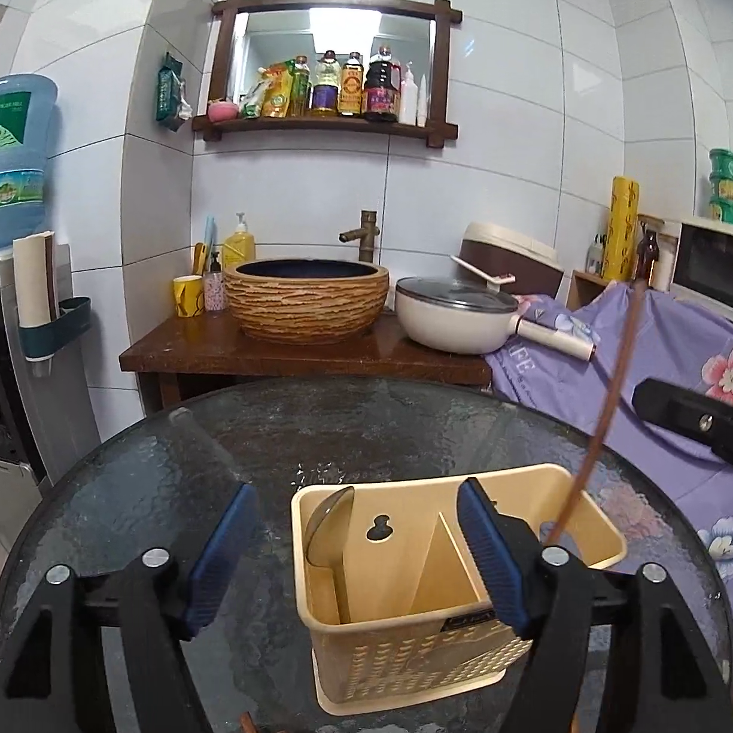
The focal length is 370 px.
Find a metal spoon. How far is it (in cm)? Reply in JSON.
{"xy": [329, 534], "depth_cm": 16.0}
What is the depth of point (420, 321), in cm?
73.9
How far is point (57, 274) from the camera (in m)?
0.590
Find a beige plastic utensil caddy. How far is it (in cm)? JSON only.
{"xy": [436, 656], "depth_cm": 12.8}
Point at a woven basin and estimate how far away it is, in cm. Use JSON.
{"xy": [307, 300], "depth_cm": 68.3}
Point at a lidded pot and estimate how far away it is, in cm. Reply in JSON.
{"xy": [457, 315], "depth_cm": 69.3}
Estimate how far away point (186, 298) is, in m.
0.900
